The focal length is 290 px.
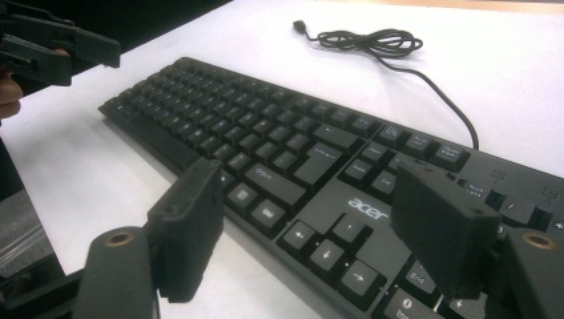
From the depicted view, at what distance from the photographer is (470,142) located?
207 millimetres

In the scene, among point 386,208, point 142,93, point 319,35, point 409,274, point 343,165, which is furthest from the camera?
point 319,35

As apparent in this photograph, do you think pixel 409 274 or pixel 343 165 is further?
pixel 343 165

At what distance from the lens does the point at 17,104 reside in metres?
0.28

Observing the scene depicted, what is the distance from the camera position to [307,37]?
38.2 centimetres

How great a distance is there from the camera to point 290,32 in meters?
0.43

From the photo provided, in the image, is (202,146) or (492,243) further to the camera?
(202,146)

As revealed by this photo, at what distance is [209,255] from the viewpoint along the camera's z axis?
83mm

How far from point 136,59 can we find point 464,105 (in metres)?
0.47

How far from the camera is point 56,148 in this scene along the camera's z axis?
0.31m

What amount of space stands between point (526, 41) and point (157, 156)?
14.64 inches

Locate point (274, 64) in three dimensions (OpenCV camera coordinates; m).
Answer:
(-0.008, -0.118, 0.360)

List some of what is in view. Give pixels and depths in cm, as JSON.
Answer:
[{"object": "arrow keys", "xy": [327, 253], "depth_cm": 14.8}]

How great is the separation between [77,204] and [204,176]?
8.60 inches

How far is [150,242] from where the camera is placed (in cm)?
6.7

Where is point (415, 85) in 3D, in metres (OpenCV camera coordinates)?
(0.127, -0.070, 0.272)

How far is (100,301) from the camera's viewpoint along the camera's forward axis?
4.8cm

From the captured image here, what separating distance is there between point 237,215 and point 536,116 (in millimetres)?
229
